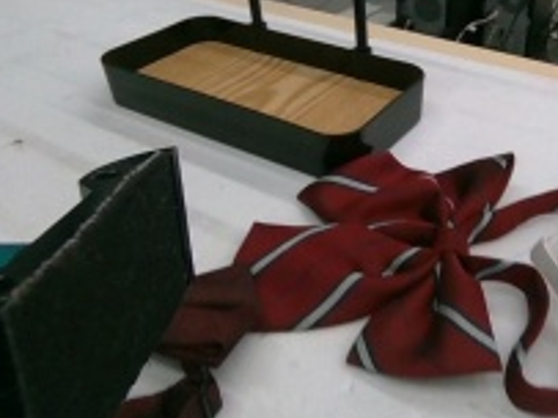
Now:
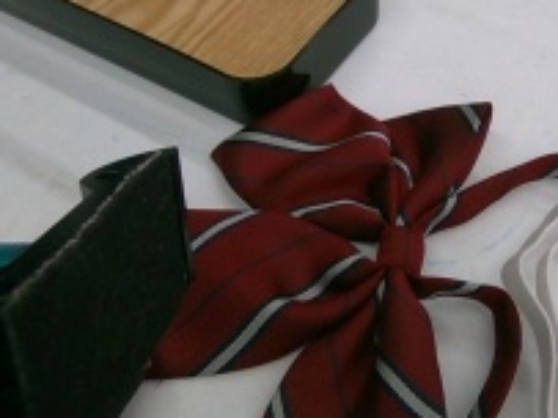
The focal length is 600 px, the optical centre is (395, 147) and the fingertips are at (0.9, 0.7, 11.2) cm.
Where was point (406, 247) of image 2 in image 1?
[456, 241]
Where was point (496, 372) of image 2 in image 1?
[531, 324]
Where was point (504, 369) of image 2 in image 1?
[537, 318]
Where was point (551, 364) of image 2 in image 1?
out of view
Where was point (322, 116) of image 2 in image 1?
[384, 170]
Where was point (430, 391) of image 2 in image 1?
[481, 321]
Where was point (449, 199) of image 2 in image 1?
[486, 213]
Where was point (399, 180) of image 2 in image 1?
[446, 206]
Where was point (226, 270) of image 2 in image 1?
[313, 262]
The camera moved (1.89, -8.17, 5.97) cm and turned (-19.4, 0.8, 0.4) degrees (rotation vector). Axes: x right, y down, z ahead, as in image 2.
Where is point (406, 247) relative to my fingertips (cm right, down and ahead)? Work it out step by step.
Same point in image 1: (456, 241)
Lens distortion: small
Without the rotation = (456, 241) rotated by (19.4, -0.8, -0.4) degrees = (448, 35)
Disparity in y = 35 - 247 = -212 px
Pixels from centre = 35 - 147 = -112 px
Depth = (focal length * move down - pixels from centre * move ahead) / disparity = (600 * (-8.17) - (-112) * 5.97) / (-212) = (-4902 - (-668.64)) / (-212) = -4233.36 / (-212) = 20.0 cm
Right of the camera = (x - centre x) * depth / focal length = (406 - 395) * 20.0 / 600 = 0.4 cm
Down from the camera = (y - centre y) * depth / focal length = (247 - 147) * 20.0 / 600 = 3.3 cm
From the fingertips = (right, down, depth) - fingertips = (0.4, 3.3, 20.0) - (0.9, 0.7, 11.2) = (-0.5, 2.6, 8.8) cm
If I closed now, would that point be between the fingertips? no
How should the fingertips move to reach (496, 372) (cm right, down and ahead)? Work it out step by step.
Same point in image 1: (531, 324)
Lens distortion: small
Without the rotation = (531, 324) rotated by (19.4, -0.8, -0.4) degrees = (517, 115)
Disparity in y = 115 - 372 = -257 px
Pixels from centre = 115 - 147 = -32 px
Depth = (focal length * move down - pixels from centre * move ahead) / disparity = (600 * (-8.17) - (-32) * 5.97) / (-257) = (-4902 - (-191.04)) / (-257) = -4710.96 / (-257) = 18.3 cm
Right of the camera = (x - centre x) * depth / focal length = (496 - 395) * 18.3 / 600 = 3.1 cm
Down from the camera = (y - centre y) * depth / focal length = (372 - 147) * 18.3 / 600 = 6.9 cm
From the fingertips = (right, down, depth) - fingertips = (3.1, 6.9, 18.3) - (0.9, 0.7, 11.2) = (2.2, 6.2, 7.1) cm
If I closed now, would that point be between the fingertips? no
